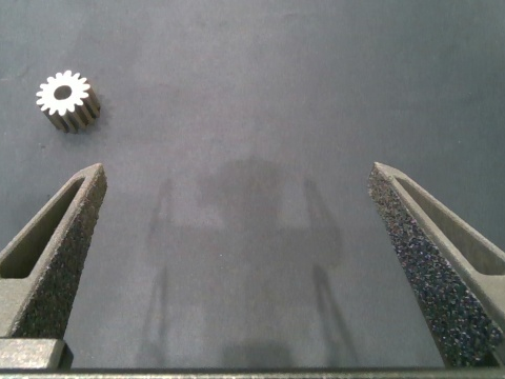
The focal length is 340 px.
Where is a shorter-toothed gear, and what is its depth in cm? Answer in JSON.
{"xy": [68, 104], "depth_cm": 25.7}
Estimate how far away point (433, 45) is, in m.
0.289
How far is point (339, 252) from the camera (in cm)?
22.6
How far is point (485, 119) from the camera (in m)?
0.258
